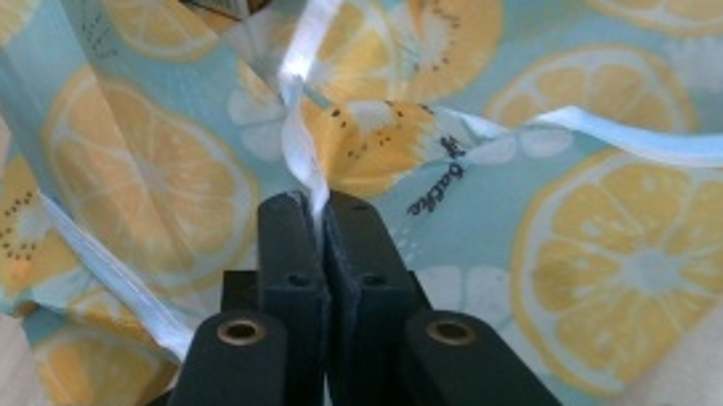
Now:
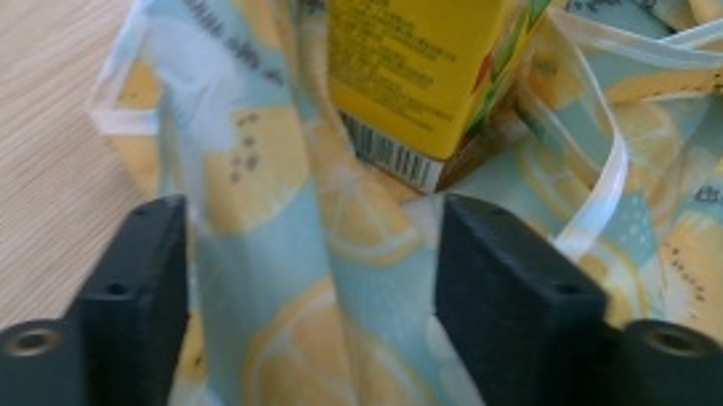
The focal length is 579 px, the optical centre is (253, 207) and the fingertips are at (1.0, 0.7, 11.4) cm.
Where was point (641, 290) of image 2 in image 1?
[393, 31]
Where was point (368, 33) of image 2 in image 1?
out of view
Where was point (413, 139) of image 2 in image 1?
out of view
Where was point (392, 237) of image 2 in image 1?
[193, 39]
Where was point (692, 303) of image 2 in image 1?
[450, 33]
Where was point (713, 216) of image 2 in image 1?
out of view
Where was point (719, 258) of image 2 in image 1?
out of view
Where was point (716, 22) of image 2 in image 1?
out of view
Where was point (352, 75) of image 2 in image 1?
out of view
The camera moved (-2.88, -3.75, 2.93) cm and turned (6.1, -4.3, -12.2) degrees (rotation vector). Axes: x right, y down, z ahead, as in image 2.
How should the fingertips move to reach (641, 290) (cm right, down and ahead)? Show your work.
In image 1: (393, 31)
Lens distortion: small
Corrected for the turn = (393, 31) rotated by (-6.1, 4.3, 12.2) degrees = (464, 131)
Parallax in x = 464 - 641 = -177 px
Pixels from centre = 464 - 253 = 211 px
Depth = (focal length · move right - pixels from centre · move ahead) / parallax = (579 · (-2.88) - 211 · 2.93) / (-177) = (-1667.52 - 618.23) / (-177) = -2285.75 / (-177) = 12.9 cm
Right of the camera ≈ 8.8 cm
Down from the camera ≈ 1.9 cm
Offset = (right, down, depth) - fingertips = (8.8, 1.9, 12.9) - (1.0, 0.7, 11.4) = (7.8, 1.2, 1.5) cm
Would closing now pinch that exact spot? no
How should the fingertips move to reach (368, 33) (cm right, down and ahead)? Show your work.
In image 1: out of view, so can't triangulate
Estimated depth ≈ 13.7 cm
Right of the camera = (x - centre x) · depth / focal length = (368 - 253) · 13.7 / 579 = 2.7 cm
Down from the camera = (y - centre y) · depth / focal length = (33 - 207) · 13.7 / 579 = -4.1 cm
Offset = (right, down, depth) - fingertips = (2.7, -4.1, 13.7) - (1.0, 0.7, 11.4) = (1.7, -4.8, 2.3) cm
Would closing now pinch that exact spot? no
